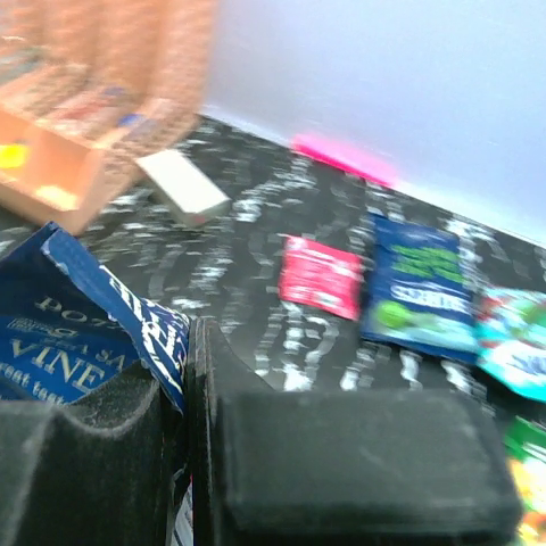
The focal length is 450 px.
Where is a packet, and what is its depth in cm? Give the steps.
Position in the image: (420, 300)
Endpoints: (369, 283), (470, 293)
Span in the image = sqrt((470 - 369)**2 + (293 - 283)**2) = 101 px
Actual span ~ 11.7 cm
Distance = focal length * actual span / span in the image = 450 * 11.7 / 101 = 52.1 cm
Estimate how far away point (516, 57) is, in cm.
53.9
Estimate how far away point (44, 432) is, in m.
0.036
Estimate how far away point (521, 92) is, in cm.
56.0
